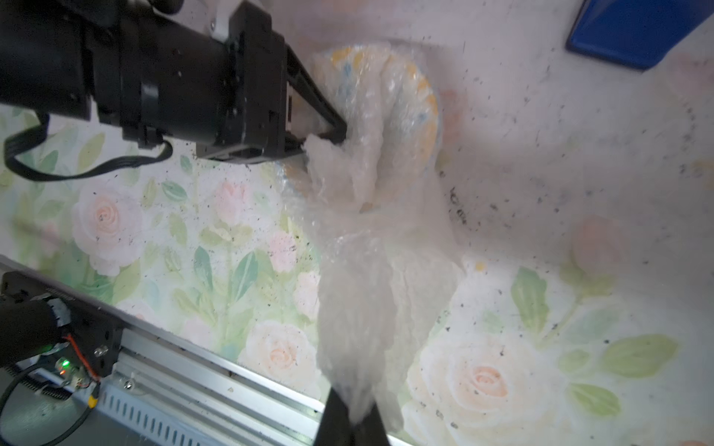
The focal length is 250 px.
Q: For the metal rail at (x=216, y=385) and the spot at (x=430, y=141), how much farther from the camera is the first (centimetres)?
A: 10.2
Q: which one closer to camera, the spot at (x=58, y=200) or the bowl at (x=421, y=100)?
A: bowl at (x=421, y=100)
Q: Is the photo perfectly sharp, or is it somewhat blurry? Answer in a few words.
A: Somewhat blurry
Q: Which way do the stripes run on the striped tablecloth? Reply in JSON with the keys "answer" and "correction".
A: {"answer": null, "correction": "The tablecloth isn't striped; it has a pattern of flowers and leaves."}
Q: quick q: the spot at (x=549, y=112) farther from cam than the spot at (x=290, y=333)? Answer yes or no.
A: No.
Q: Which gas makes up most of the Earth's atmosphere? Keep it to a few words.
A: Nitrogen
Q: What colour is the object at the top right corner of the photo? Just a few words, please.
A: Dark blue
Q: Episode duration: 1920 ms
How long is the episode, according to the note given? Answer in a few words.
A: 1920 ms
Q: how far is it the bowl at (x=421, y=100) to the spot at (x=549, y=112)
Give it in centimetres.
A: 11.7
